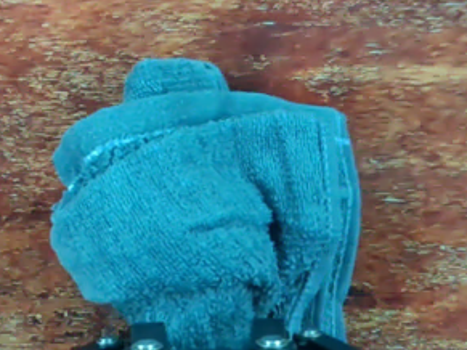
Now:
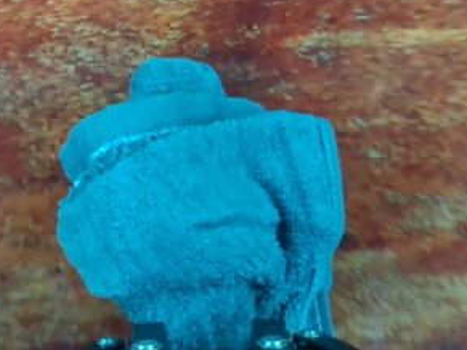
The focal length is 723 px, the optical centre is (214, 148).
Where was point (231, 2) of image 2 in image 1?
[239, 31]
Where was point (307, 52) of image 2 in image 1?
[317, 86]
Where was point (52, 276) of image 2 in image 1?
[26, 328]
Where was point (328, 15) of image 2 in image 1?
[340, 48]
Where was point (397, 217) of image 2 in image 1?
[417, 270]
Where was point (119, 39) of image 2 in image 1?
[117, 65]
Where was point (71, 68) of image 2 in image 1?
[63, 94]
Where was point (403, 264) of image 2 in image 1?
[425, 324]
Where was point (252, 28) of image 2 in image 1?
[260, 58]
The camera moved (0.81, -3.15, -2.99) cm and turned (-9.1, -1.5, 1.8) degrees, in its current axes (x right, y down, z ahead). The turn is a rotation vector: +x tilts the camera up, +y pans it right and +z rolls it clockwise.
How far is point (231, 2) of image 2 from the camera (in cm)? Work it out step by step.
Same point in image 1: (239, 31)
Lens distortion: small
With the camera's turn undone = (239, 31) rotated by (9.1, 1.5, -1.8) degrees = (254, -92)
Shift in y = -92 - 2 = -94 px
Pixels from centre = -92 - 148 = -240 px
Depth = (focal length * move down - pixels from centre * move ahead) / shift = (723 * (-3.15) - (-240) * (-2.99)) / (-94) = (-2277.45 - 717.6) / (-94) = -2995.05 / (-94) = 31.9 cm
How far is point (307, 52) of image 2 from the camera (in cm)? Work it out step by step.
Same point in image 1: (317, 86)
Lens distortion: small
With the camera's turn undone = (317, 86) rotated by (9.1, 1.5, -1.8) degrees = (336, -36)
Shift in y = -36 - 52 = -88 px
Pixels from centre = -36 - 148 = -184 px
Depth = (focal length * move down - pixels from centre * move ahead) / shift = (723 * (-3.15) - (-184) * (-2.99)) / (-88) = (-2277.45 - 550.16) / (-88) = -2827.61 / (-88) = 32.1 cm
